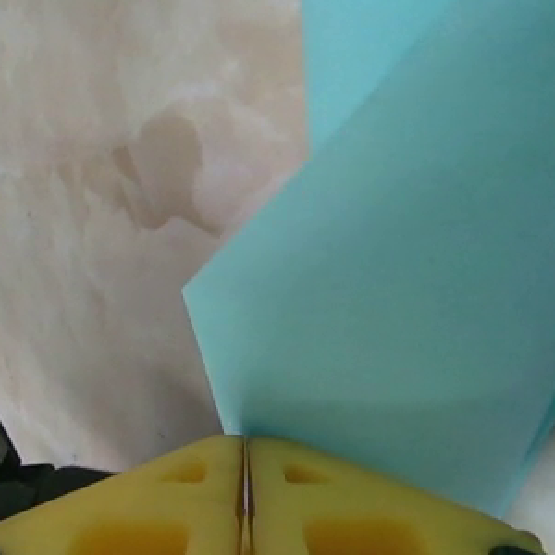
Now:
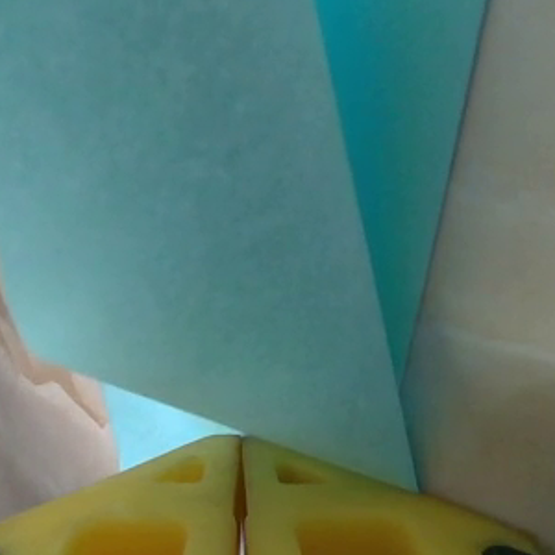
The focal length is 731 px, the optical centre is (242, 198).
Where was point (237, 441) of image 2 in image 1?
on the gripper
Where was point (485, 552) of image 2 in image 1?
on the gripper
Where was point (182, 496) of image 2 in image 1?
on the gripper
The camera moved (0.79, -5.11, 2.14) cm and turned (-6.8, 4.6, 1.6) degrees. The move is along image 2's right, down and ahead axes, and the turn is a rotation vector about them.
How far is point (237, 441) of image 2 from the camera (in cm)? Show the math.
Match in image 1: it moves with the camera, so can't triangulate
Depth ≈ 8.6 cm
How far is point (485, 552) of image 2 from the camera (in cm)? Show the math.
Match in image 1: it moves with the camera, so can't triangulate
Depth ≈ 6.3 cm
